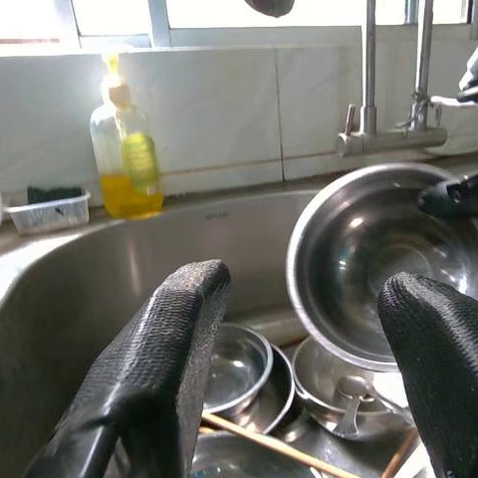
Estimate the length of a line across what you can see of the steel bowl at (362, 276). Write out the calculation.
True size ≈ 14.8 cm
Opposite edges: (297, 313), (468, 218)
Apparent size = √((468 − 297)² + (313 − 218)²) = 196 px
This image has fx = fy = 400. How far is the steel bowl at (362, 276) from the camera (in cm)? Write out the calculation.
Depth = focal length × true size / apparent size = 400 × 14.8 / 196 = 30.2 cm
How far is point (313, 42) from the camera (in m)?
0.643
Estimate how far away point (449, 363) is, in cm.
6.9
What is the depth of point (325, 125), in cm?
63.1
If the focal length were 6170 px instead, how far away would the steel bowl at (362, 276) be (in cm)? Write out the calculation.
Depth = focal length × true size / apparent size = 6170 × 14.8 / 196 = 465.9 cm
